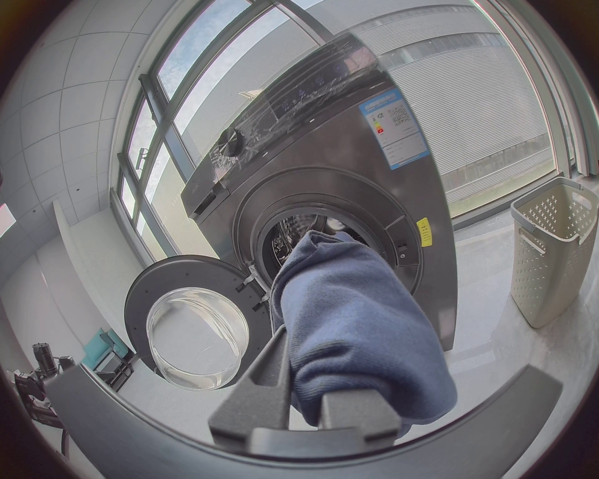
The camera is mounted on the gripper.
How far away does the point at (173, 132) sit from the point where this was shot?
117.5 centimetres.
Of the point at (178, 349) and the point at (290, 90), which one is farther from the camera?
The point at (178, 349) is further away.
Work out how far the point at (293, 159) is from the camera's viewpoint.
Estimated at 26.3 centimetres.
Find the distance between the point at (350, 160) and the camera.
Its depth is about 23.2 centimetres.
Please compute the straight-line distance between the point at (191, 359) and the point at (350, 160).
About 60.9 centimetres, straight-line.
Tell me how far into the scene the point at (272, 129) sits, measured from the camera.
It's 23.9 centimetres away.
Distance of the point at (191, 359) from the lens?
Somewhere near 33.4 centimetres.
